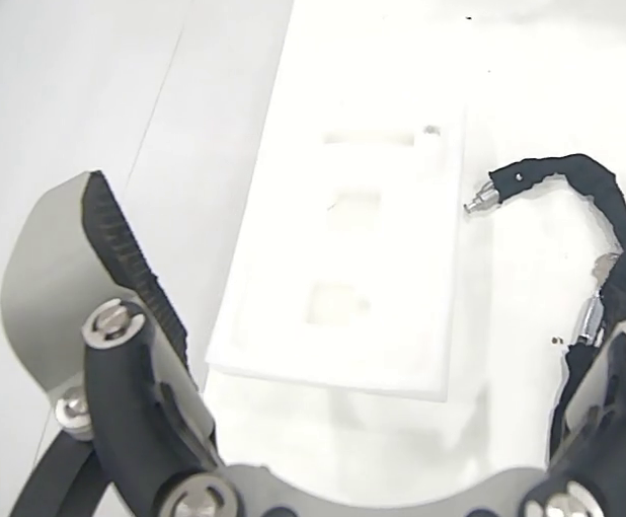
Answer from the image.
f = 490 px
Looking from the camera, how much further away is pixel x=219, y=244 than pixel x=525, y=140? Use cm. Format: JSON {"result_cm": 76.3}
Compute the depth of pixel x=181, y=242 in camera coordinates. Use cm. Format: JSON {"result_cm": 126.1}
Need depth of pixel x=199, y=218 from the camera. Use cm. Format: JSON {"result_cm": 127.0}
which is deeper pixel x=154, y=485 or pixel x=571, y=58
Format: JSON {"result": "pixel x=571, y=58"}
